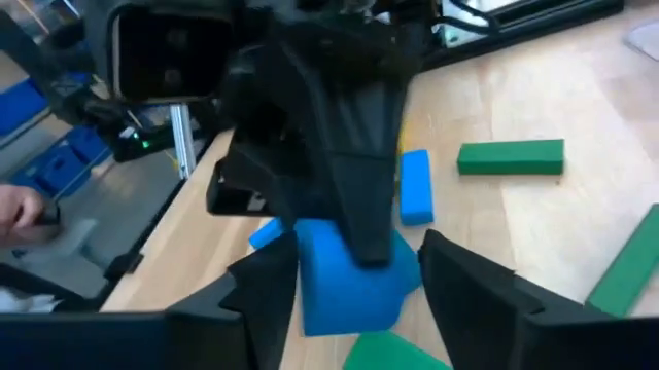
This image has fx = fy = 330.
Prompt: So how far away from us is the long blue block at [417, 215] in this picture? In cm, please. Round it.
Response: ~26 centimetres

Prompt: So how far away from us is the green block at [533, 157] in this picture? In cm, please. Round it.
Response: ~25 centimetres

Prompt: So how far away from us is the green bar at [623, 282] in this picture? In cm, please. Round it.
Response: ~16 centimetres

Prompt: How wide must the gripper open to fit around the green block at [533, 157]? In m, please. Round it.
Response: ~0.03 metres

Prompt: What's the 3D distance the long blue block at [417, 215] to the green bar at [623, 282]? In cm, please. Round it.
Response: ~13 centimetres

